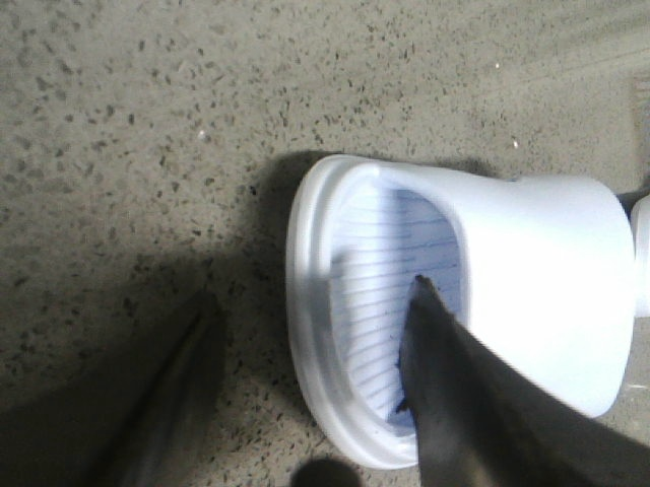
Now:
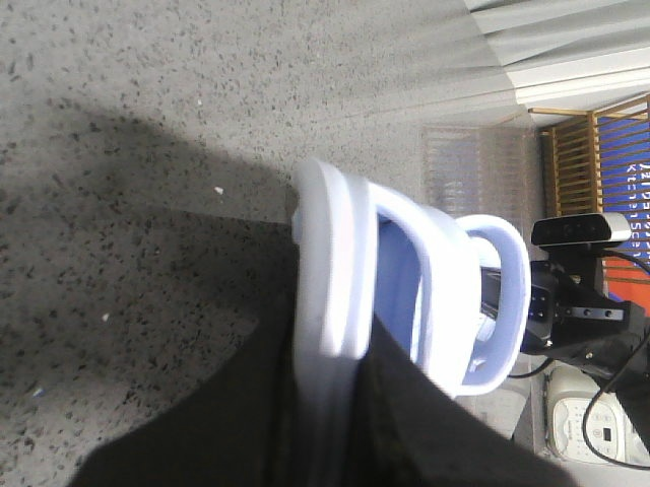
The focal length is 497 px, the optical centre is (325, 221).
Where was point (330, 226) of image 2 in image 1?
moved
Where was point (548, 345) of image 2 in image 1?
out of view
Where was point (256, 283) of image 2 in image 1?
hidden
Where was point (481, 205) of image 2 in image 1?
out of view
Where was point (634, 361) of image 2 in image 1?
out of view
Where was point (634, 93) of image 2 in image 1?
out of view
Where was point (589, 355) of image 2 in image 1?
out of view
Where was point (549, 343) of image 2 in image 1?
out of view
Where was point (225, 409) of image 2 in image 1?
on the gripper
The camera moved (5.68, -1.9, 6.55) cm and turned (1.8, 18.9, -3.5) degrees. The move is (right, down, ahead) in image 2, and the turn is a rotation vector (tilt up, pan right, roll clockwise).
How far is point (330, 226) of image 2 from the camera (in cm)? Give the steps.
Match in image 1: it moved, so can't triangulate
Depth by eye ≈ 10.5 cm
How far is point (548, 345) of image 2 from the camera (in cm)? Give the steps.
Match in image 1: out of view, so can't triangulate
Depth by eye ≈ 37.4 cm
